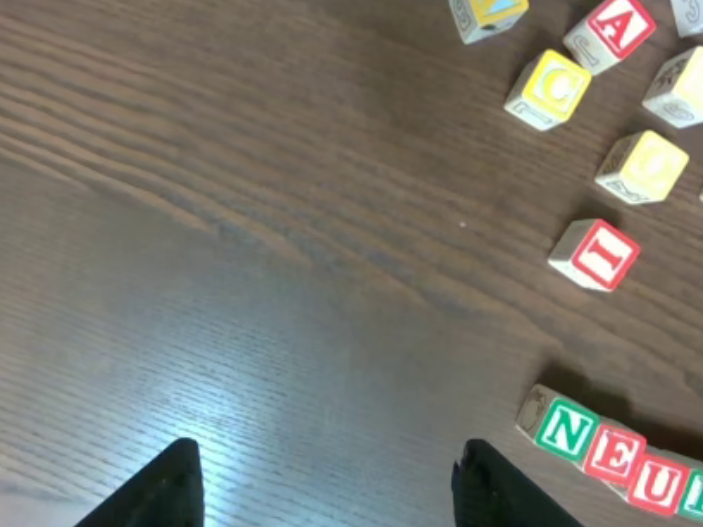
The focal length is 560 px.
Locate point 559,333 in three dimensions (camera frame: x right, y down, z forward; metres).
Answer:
(0.126, 0.043, 0.346)

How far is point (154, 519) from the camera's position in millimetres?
69

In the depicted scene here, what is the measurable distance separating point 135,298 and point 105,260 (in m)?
0.028

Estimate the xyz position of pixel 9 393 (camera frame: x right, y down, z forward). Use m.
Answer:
(-0.206, 0.078, 0.323)

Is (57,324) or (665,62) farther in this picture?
(665,62)

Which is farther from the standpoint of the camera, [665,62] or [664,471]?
[665,62]

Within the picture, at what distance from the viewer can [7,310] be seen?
0.321 m

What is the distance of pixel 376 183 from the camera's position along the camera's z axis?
0.334 meters

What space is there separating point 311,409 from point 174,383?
0.083 meters

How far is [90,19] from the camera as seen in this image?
12.53 inches

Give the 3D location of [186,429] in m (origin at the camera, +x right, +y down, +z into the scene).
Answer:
(-0.100, 0.101, 0.332)

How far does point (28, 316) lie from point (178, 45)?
0.183 meters

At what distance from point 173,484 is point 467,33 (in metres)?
0.311

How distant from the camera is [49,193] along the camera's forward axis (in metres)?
0.320

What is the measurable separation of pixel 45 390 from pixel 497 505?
326 mm

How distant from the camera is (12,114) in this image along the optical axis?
31.7 centimetres

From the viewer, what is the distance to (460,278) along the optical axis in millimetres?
340

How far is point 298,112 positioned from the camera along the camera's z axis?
32.9cm

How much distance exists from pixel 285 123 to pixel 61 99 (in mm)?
131

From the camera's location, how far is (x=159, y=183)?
0.325 metres
